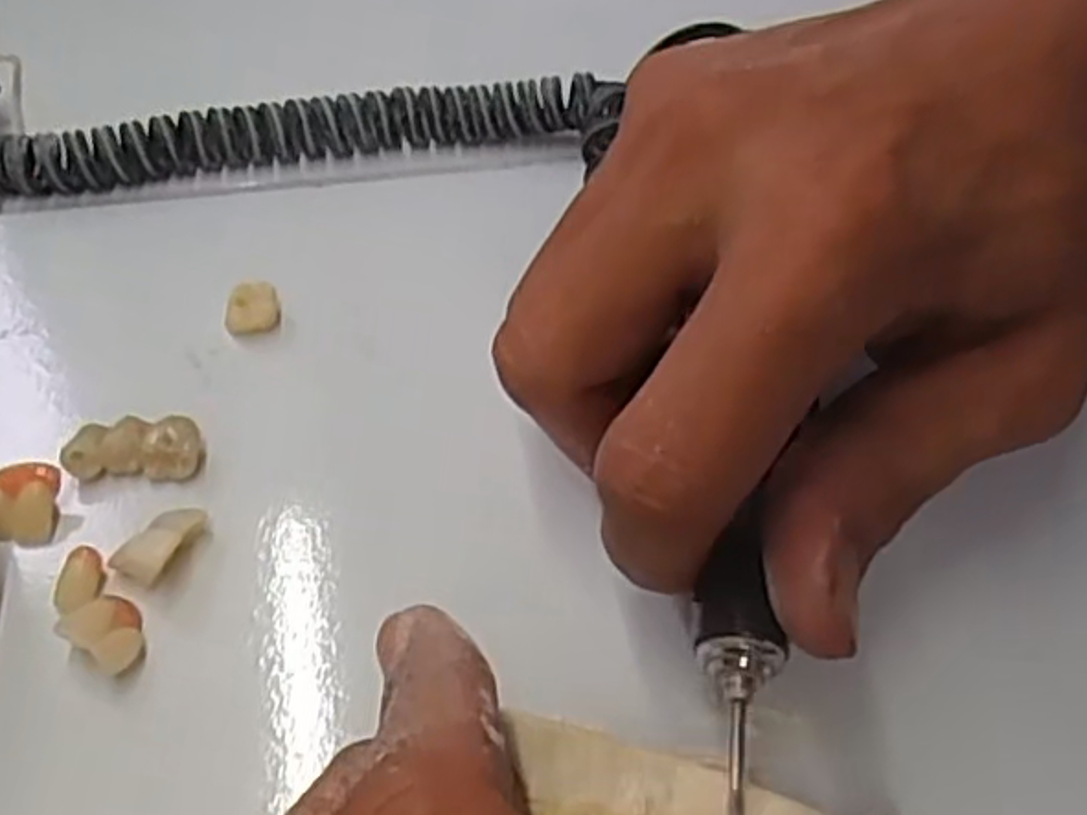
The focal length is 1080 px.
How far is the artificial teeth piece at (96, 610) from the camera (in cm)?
19.8
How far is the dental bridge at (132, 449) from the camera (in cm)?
22.3
